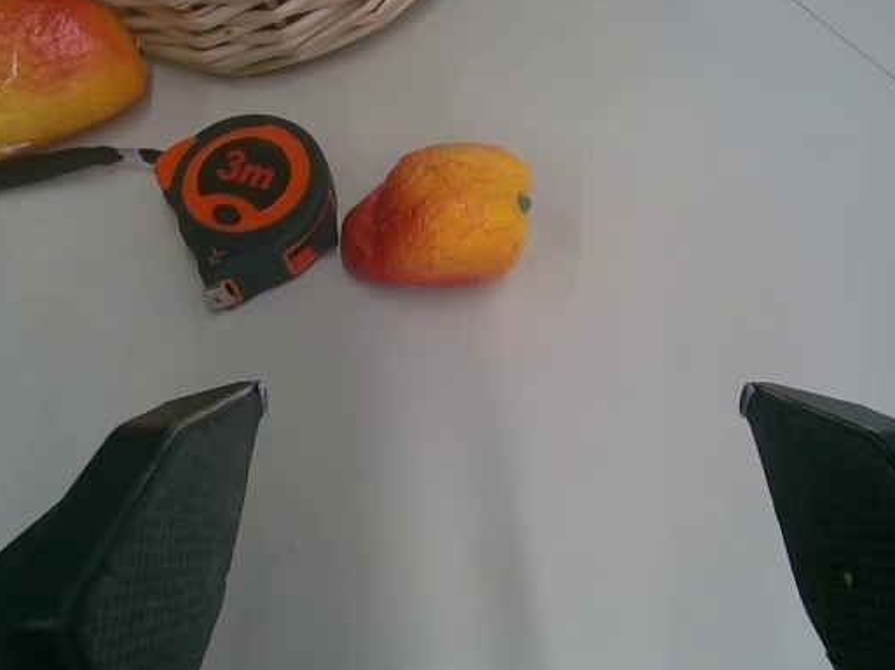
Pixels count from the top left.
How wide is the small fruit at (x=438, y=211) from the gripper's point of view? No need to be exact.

64mm.

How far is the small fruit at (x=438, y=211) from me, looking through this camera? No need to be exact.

222mm.

